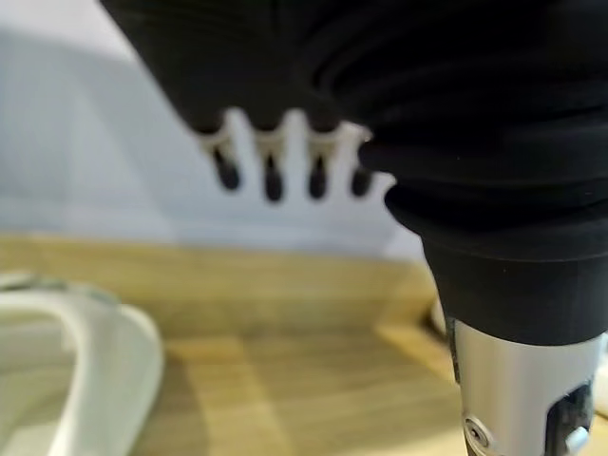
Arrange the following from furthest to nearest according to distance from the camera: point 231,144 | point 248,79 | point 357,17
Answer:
point 231,144, point 248,79, point 357,17

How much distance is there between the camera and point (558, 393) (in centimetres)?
8.5

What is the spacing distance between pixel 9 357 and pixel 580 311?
0.857 feet

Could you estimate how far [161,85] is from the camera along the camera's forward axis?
90 millimetres

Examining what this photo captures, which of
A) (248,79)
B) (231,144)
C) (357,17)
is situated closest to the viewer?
(357,17)

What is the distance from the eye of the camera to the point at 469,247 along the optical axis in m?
0.067

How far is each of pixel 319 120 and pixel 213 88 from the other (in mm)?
40

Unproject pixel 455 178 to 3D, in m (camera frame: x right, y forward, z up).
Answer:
(0.030, 0.061, 0.014)

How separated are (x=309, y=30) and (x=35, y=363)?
230mm

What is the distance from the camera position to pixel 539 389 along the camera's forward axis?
0.086 m

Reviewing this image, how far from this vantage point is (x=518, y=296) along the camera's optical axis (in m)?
0.076

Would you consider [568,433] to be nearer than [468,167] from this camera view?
No

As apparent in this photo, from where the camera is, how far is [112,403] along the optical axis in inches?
5.92

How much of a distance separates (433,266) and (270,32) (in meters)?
0.075

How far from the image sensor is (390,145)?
2.72 inches

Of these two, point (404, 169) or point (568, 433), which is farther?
point (568, 433)

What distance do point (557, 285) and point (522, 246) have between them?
0.84 inches

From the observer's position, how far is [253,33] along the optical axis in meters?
0.069

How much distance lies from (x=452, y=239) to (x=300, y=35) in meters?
0.056

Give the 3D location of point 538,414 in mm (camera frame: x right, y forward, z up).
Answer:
(68, 89, -51)

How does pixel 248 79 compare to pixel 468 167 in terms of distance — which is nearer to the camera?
pixel 468 167

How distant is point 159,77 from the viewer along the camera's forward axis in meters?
0.086

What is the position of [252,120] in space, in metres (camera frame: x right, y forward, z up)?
(-0.021, 0.106, 0.044)
